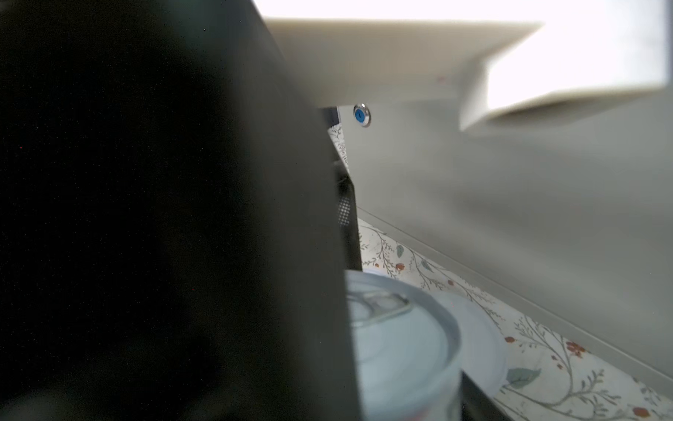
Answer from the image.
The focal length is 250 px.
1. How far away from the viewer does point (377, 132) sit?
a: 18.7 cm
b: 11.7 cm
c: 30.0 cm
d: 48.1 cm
c
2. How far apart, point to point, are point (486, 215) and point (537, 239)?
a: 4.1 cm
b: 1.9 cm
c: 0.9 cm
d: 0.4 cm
a
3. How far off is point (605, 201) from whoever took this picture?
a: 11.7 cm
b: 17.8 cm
b
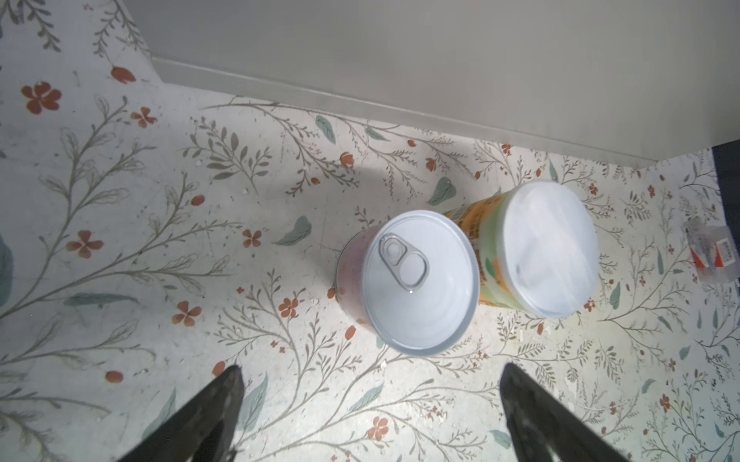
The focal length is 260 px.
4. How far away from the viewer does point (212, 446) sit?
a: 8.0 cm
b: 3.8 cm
a
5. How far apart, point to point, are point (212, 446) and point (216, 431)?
0.4 cm
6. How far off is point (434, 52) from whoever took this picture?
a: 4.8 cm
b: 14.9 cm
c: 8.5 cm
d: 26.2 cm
b
